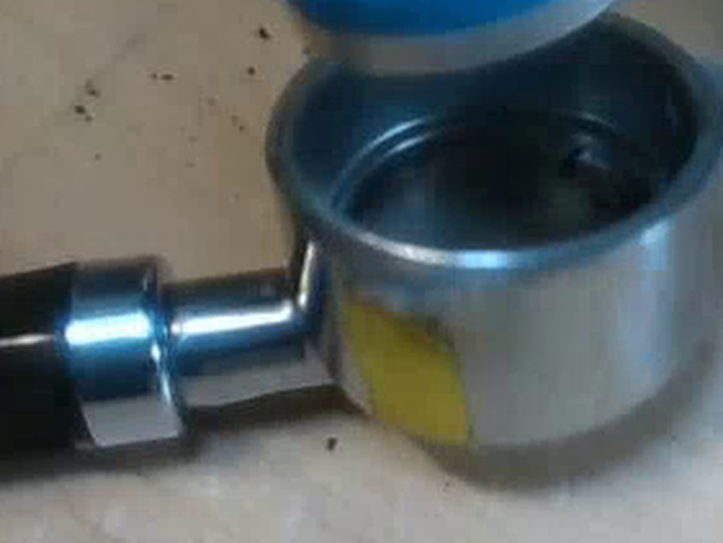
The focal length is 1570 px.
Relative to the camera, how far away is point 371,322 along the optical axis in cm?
19.5

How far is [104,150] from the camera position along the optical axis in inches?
10.62

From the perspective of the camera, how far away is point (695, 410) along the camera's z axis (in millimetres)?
224

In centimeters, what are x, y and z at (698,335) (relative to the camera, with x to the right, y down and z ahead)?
(5.0, 0.9, 23.2)

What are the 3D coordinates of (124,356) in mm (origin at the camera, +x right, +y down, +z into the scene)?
(-31, 11, 211)

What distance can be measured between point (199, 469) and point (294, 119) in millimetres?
55

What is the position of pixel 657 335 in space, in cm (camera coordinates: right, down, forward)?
(3.8, 0.8, 19.8)

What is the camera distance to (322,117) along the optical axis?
8.31 inches

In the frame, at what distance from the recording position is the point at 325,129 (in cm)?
21.2

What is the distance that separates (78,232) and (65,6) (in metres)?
0.053

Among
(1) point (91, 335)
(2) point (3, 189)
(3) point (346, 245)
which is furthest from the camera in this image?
(2) point (3, 189)

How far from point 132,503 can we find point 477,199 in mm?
65

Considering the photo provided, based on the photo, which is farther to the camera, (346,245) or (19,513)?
(19,513)

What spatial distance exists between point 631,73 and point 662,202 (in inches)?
1.19

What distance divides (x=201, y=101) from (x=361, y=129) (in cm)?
6.5

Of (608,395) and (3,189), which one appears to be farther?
(3,189)

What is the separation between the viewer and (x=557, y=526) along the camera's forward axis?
0.708 feet

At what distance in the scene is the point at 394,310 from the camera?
0.623 feet

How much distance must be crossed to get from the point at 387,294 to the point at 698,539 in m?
0.060

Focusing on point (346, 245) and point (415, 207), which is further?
point (415, 207)

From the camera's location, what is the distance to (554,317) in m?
0.187

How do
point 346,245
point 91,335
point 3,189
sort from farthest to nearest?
point 3,189 > point 91,335 > point 346,245

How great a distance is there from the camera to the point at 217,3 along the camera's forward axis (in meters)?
0.288
